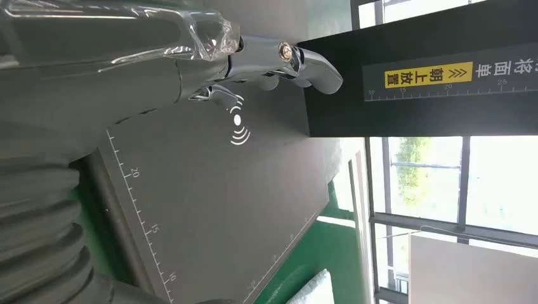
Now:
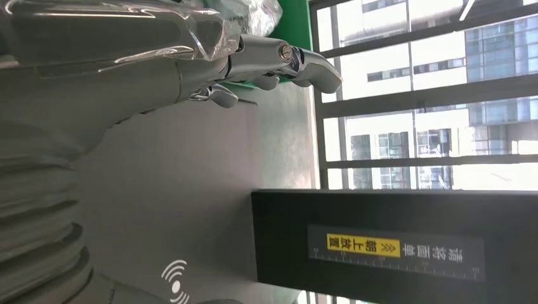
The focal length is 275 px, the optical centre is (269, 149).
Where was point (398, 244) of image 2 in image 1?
[470, 66]
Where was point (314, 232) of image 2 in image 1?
[369, 73]
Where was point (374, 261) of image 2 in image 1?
[439, 91]
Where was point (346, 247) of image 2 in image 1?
[406, 82]
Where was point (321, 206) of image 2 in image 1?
[376, 43]
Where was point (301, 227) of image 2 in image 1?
[354, 71]
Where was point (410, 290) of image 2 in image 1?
[480, 115]
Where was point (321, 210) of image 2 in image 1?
[379, 46]
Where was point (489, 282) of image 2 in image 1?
out of view
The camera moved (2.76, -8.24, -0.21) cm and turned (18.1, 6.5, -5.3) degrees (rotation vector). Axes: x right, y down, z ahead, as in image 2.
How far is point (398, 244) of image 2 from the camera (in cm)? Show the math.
In image 1: (470, 66)
Lens distortion: small
Corrected for the turn = (470, 66) rotated by (-18.1, -6.5, 5.3) degrees = (422, 173)
Disparity in y = 173 - 244 = -71 px
Pixels from centre = 173 - 149 = 24 px
Depth = (focal length × move down - pixels from centre × move ahead) / disparity = (275 × (-8.24) - 24 × (-0.21)) / (-71) = (-2266 - (-5.04)) / (-71) = -2260.96 / (-71) = 31.8 cm
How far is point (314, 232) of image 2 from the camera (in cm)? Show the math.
In image 1: (369, 73)
Lens distortion: small
Corrected for the turn = (369, 73) rotated by (-18.1, -6.5, 5.3) degrees = (335, 170)
Disparity in y = 170 - 232 = -62 px
Pixels from centre = 170 - 149 = 21 px
Depth = (focal length × move down - pixels from centre × move ahead) / disparity = (275 × (-8.24) - 21 × (-0.21)) / (-62) = (-2266 - (-4.41)) / (-62) = -2261.59 / (-62) = 36.5 cm
